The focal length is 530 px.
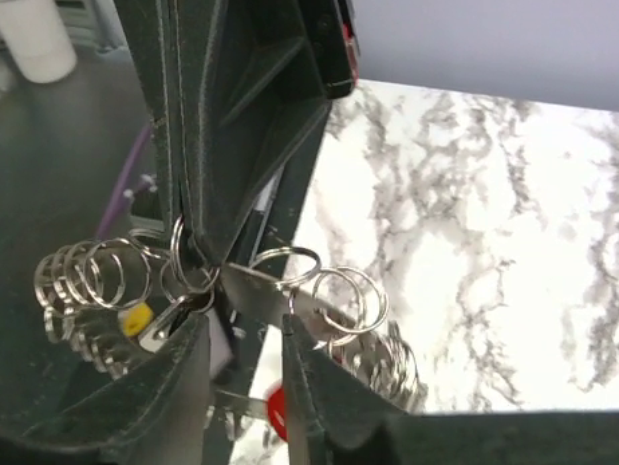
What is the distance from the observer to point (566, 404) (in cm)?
45.7

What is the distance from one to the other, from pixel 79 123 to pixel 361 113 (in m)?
0.356

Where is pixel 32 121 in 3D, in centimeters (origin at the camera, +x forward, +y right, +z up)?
(65.6, -35.7, 14.4)

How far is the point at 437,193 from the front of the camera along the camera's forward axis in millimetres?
591

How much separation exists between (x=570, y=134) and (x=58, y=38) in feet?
2.129

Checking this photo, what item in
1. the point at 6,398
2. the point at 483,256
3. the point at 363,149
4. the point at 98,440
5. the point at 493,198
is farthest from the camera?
the point at 363,149

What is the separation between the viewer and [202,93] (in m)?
0.133

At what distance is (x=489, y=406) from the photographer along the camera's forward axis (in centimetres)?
45.4

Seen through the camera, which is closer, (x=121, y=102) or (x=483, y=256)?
(x=483, y=256)

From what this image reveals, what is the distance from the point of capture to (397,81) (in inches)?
29.08

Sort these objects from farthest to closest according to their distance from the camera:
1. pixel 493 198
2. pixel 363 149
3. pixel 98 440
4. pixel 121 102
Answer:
pixel 121 102
pixel 363 149
pixel 493 198
pixel 98 440

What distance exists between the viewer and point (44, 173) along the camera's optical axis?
603 millimetres

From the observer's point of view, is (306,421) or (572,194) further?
(572,194)

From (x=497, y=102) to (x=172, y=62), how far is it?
0.615 m

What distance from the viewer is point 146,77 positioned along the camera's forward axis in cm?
13.8

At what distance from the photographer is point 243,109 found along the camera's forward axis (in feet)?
0.509

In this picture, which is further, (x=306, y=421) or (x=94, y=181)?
(x=94, y=181)

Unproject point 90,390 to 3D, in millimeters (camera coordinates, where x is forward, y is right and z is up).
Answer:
(453, -198, -142)

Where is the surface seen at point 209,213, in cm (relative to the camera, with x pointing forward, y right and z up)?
(13.3, -2.5, 0.5)

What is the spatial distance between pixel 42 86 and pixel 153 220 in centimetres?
30.2

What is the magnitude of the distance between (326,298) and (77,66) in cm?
49.8

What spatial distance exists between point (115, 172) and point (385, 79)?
38.2cm

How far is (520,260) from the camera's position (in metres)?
0.541
